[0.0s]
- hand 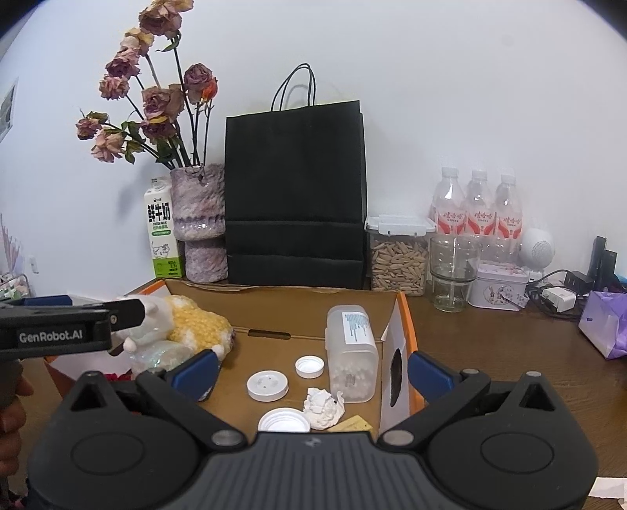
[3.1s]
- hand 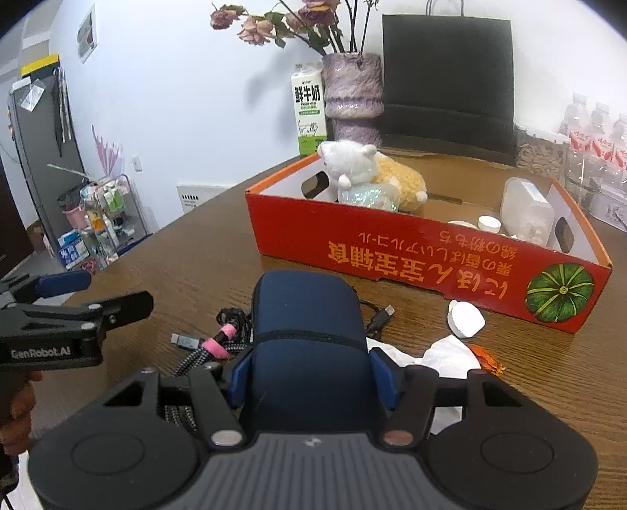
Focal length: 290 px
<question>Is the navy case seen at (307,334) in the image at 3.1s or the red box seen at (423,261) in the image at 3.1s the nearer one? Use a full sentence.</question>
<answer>From the camera's viewpoint, the closer of the navy case seen at (307,334) in the image at 3.1s and the red box seen at (423,261) in the image at 3.1s is the navy case.</answer>
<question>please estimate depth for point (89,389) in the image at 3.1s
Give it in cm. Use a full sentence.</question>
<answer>The range from the camera to point (89,389) in the image at 3.1s is 18.1cm.</answer>
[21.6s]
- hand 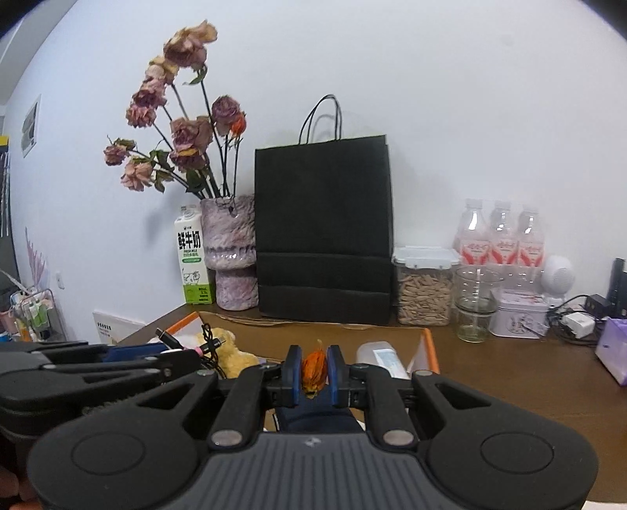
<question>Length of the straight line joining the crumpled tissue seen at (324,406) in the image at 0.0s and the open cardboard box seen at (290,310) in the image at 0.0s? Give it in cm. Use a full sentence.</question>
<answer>The segment joining the crumpled tissue seen at (324,406) in the image at 0.0s and the open cardboard box seen at (290,310) in the image at 0.0s has a length of 15.5cm.</answer>
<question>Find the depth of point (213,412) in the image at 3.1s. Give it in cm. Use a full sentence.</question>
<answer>The z-distance from the camera to point (213,412) in the image at 3.1s is 6.6cm.</answer>
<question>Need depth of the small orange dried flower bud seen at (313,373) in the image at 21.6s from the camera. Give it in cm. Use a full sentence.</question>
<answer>From the look of it, the small orange dried flower bud seen at (313,373) in the image at 21.6s is 12.0cm from the camera.</answer>
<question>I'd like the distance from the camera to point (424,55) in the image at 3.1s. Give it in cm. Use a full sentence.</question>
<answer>Measured from the camera, point (424,55) in the image at 3.1s is 38.6cm away.</answer>
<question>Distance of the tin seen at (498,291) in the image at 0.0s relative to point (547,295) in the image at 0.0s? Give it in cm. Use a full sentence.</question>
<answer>The actual distance between point (547,295) in the image at 0.0s and the tin seen at (498,291) in the image at 0.0s is close to 13.1cm.</answer>
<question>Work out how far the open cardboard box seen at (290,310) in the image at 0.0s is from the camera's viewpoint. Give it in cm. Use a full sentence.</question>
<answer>The open cardboard box seen at (290,310) in the image at 0.0s lies at roughly 36.2cm from the camera.</answer>
